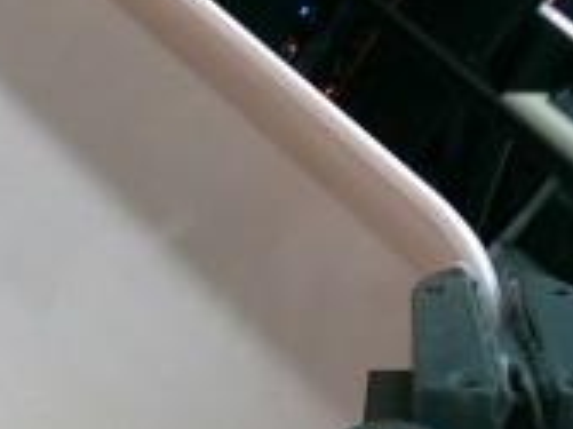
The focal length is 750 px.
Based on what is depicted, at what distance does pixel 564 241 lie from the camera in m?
1.959

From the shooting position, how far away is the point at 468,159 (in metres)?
2.198

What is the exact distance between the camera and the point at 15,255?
0.180 meters

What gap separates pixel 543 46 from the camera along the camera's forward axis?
177.4 cm

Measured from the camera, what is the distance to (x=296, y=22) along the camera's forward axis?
6.833 ft

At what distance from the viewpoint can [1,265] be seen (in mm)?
182

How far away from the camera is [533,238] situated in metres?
1.990

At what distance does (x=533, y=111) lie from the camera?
1450mm

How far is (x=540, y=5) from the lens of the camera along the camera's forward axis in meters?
1.735
